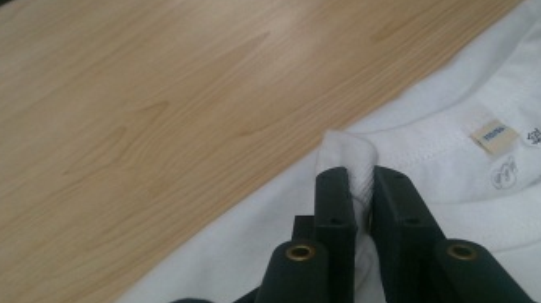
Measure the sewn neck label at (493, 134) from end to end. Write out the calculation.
True size: about 1.2 cm
Opposite edges: (484, 125), (507, 148)
Size in pixels = sqrt((507 - 484)^2 + (148 - 125)^2) = 33 px
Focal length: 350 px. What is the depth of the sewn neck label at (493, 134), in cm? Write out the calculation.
Distance = focal length * true size / size in pixels = 350 * 1.2 / 33 = 12.7 cm
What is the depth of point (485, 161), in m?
0.13
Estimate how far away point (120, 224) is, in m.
0.16
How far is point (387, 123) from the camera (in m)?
0.16
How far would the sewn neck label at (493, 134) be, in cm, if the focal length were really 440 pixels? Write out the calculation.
Distance = focal length * true size / size in pixels = 440 * 1.2 / 33 = 16.0 cm
